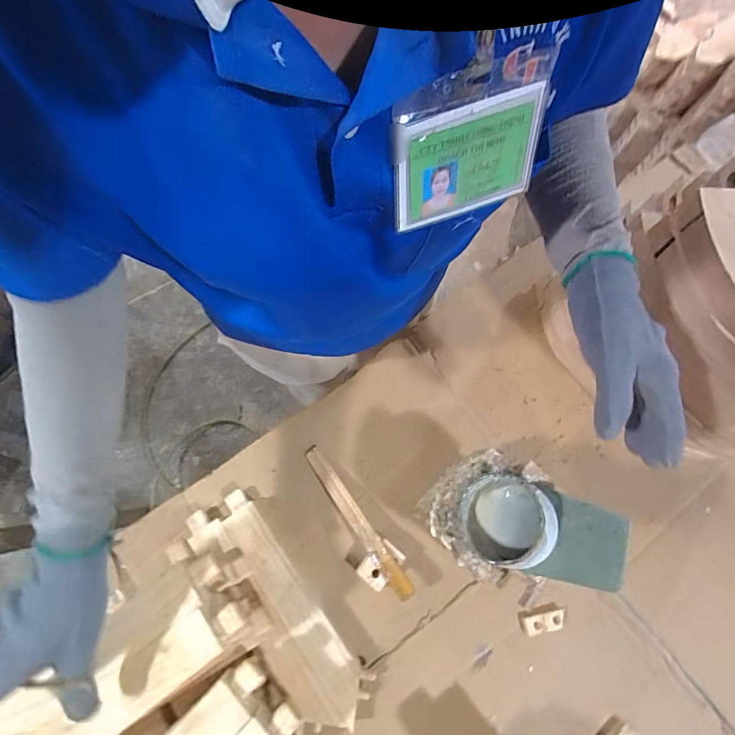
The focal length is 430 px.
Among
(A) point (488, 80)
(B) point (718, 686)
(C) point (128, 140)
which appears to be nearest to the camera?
(C) point (128, 140)

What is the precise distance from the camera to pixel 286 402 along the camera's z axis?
133.1 centimetres

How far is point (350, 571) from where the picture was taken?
0.547 metres

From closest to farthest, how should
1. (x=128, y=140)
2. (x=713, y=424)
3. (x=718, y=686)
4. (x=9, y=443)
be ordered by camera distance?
(x=128, y=140)
(x=713, y=424)
(x=718, y=686)
(x=9, y=443)

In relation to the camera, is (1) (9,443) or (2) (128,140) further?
(1) (9,443)

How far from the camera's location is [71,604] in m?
0.322

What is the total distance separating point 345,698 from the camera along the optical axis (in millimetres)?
481

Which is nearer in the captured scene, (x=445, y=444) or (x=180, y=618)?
(x=180, y=618)

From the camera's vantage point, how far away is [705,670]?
543 mm

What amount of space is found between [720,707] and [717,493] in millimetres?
258

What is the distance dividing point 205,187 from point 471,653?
1.903 ft

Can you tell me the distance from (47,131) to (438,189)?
0.198m

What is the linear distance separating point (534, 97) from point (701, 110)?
118.5cm

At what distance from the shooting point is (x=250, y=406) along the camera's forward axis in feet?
4.342

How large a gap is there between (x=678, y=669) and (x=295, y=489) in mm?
533

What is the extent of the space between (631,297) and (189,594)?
0.456 m

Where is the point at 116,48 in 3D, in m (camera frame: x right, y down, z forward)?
(-0.101, -0.128, 0.172)

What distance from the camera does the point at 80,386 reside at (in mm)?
343

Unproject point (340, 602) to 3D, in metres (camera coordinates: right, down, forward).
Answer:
(-0.034, 0.295, 0.537)

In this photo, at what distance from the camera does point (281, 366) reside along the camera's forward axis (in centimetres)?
55.8

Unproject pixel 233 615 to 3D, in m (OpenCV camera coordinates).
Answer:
(-0.126, 0.233, 0.402)

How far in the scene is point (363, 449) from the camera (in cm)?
58.8

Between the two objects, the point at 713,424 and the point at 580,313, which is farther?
the point at 713,424
